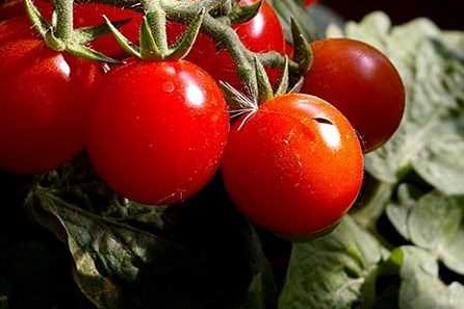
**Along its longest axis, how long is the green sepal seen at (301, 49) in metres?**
0.012 metres

